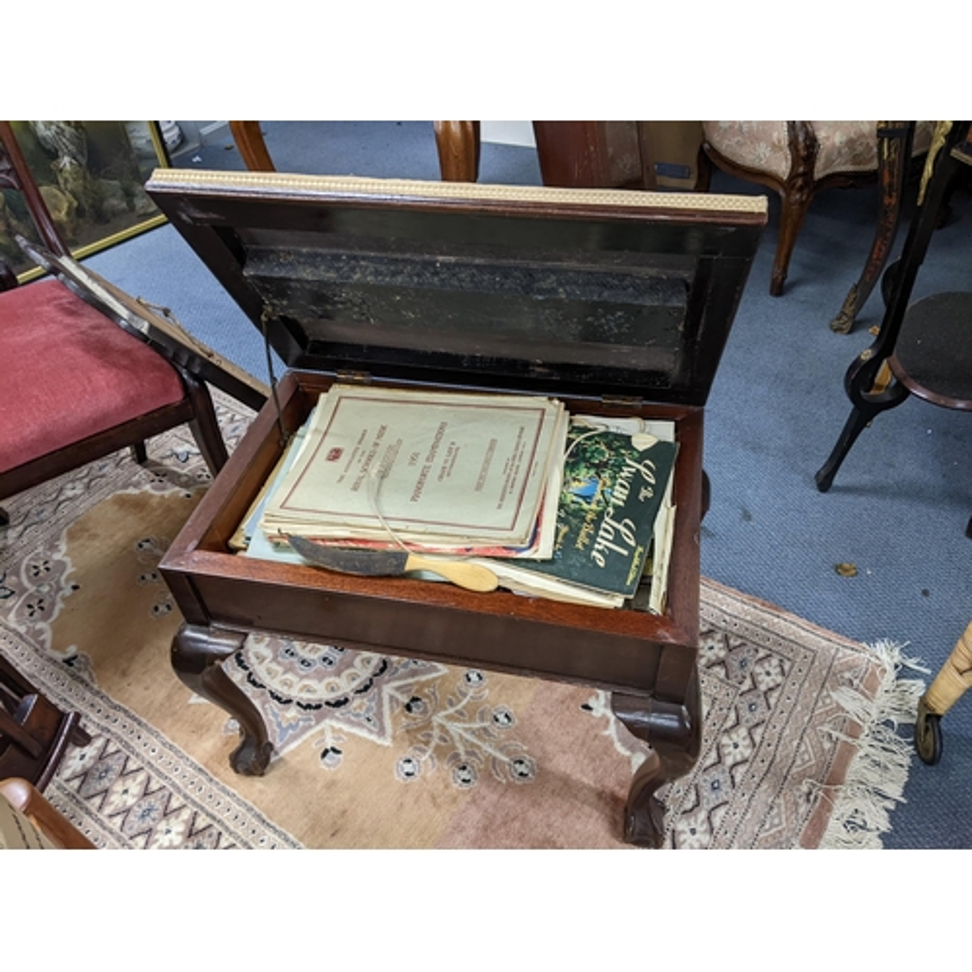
In three-dimensional space, how far apart are the open hinged lid at (x=479, y=280) and the cream booklet cover at (x=422, y=467)? Round it.
Around 21 cm, point to point.
longest dimension the cream booklet cover at (x=422, y=467)
Round it.
Best guess, 30 cm.
The open hinged lid at (x=479, y=280), length end to end? Round it.
around 55 cm
In this picture, how far from the camera is the cream booklet cover at (x=422, y=467)? Round it.
Roughly 109 cm from the viewpoint.
